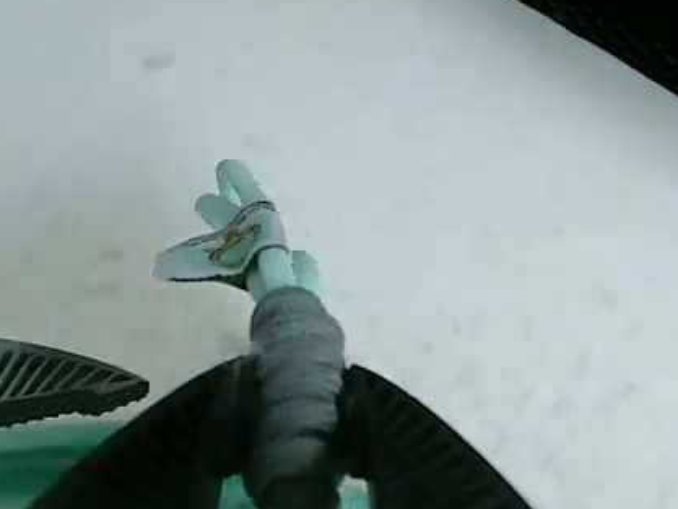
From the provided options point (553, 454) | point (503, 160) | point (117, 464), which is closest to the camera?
point (117, 464)

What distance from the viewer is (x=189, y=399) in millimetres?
124

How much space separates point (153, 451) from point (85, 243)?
1.052ft

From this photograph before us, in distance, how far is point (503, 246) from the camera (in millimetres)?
428

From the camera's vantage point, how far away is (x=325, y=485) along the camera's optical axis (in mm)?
126

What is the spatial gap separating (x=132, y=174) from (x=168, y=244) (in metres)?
0.052

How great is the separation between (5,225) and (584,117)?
35.7 centimetres

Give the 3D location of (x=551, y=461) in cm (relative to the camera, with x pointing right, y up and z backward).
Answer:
(10.8, -10.4, -37.3)

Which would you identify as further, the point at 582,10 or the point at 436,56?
the point at 582,10

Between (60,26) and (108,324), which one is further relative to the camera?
(60,26)

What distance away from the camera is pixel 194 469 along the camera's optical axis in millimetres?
105

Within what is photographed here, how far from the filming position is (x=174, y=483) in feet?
0.331

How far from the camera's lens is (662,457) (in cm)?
37.9

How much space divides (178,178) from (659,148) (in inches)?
11.80

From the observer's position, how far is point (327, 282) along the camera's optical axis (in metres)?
0.407

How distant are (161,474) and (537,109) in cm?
42.1

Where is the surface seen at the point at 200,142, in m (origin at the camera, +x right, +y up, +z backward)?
(-0.084, 0.068, -0.443)

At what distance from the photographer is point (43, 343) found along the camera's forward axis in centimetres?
37.6

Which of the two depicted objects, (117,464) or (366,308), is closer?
(117,464)

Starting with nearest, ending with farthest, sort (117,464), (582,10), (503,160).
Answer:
(117,464)
(503,160)
(582,10)

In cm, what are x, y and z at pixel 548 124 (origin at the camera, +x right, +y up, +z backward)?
(13.3, 8.3, -47.0)

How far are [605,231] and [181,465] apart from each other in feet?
1.250

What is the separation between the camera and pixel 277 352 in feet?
0.465
